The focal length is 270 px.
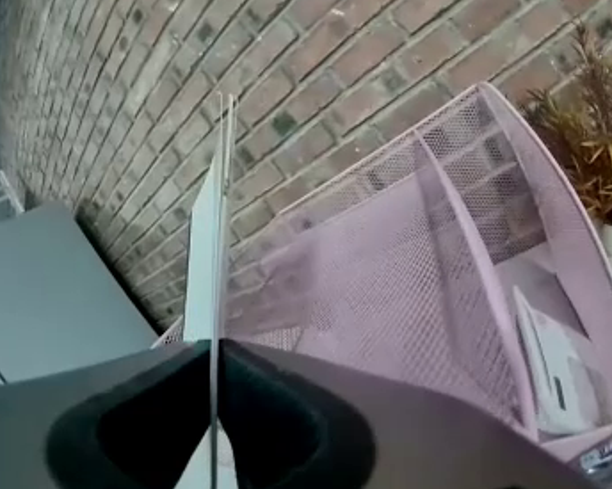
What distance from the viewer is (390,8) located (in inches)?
12.33

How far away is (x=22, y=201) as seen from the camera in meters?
0.844

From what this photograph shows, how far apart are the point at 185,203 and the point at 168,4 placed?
44.9cm

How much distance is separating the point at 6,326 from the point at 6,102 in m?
1.074

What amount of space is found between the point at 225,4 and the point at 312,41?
176mm

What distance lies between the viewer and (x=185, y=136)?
50.2 cm

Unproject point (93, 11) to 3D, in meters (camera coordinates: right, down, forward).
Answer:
(-0.480, -0.583, 0.373)

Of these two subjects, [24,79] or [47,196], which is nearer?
[24,79]

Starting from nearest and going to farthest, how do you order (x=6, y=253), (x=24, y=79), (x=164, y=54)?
(x=164, y=54) → (x=6, y=253) → (x=24, y=79)

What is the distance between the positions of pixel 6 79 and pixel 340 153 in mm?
1427

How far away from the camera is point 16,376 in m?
0.416

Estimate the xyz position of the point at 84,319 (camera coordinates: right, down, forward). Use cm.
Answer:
(-66.0, 25.8, 63.5)

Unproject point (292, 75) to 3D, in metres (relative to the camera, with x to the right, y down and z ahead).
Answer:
(-0.008, -0.275, 0.397)

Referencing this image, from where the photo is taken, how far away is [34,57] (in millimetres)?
469

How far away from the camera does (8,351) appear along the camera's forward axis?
1.360 feet

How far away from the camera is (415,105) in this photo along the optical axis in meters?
0.379

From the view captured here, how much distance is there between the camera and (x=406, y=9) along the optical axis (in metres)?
0.310

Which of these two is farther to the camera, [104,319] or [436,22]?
[104,319]

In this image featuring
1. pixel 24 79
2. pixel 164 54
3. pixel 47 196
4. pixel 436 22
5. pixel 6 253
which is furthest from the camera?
pixel 47 196

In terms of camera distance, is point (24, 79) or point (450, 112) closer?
point (450, 112)

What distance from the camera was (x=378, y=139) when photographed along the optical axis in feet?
1.376

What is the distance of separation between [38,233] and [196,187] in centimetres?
59.5

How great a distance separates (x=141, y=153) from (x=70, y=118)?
0.349 metres
